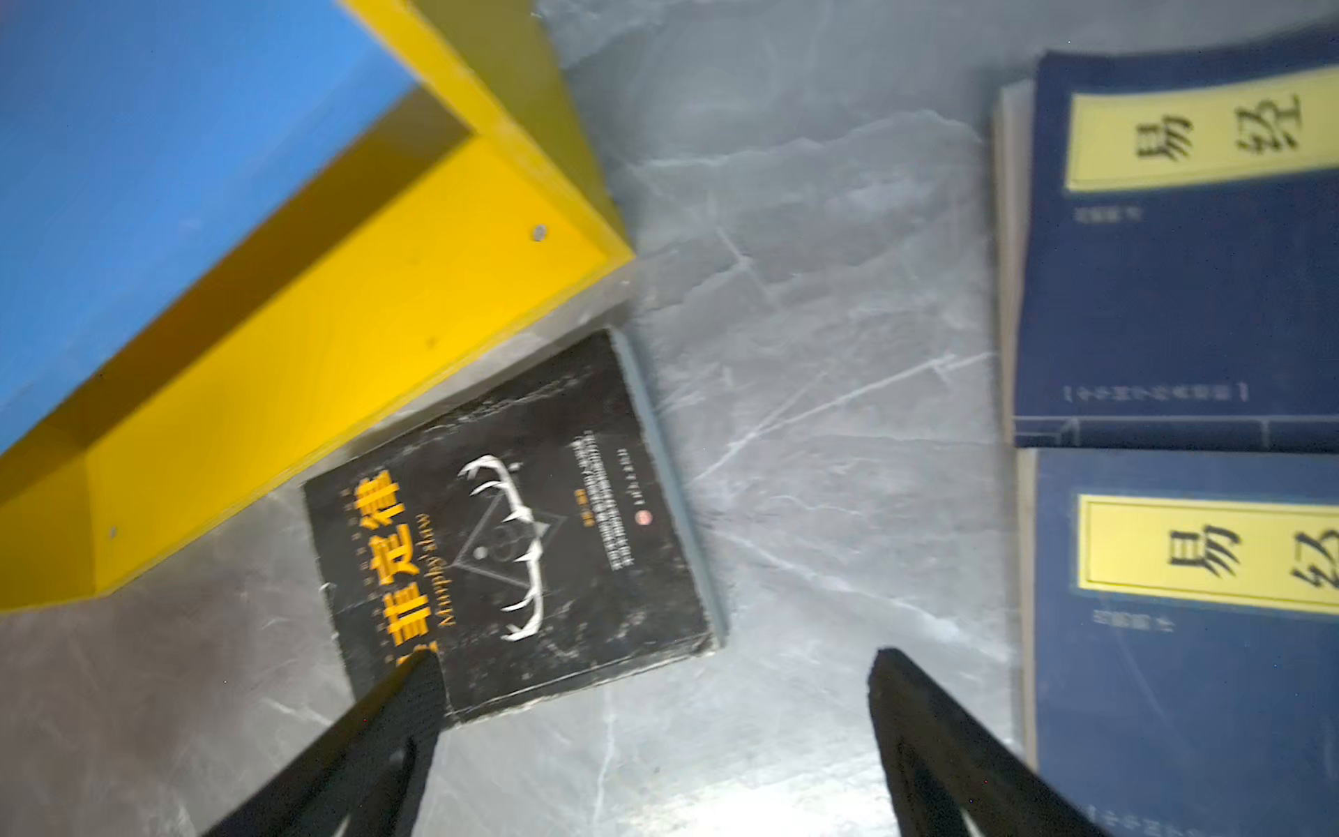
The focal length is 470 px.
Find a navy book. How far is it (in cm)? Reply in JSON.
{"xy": [1178, 335], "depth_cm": 16.0}
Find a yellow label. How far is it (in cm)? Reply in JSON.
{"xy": [1123, 146], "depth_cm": 16.8}
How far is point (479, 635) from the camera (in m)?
0.24
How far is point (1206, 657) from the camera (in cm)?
14.9
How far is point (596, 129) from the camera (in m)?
0.27
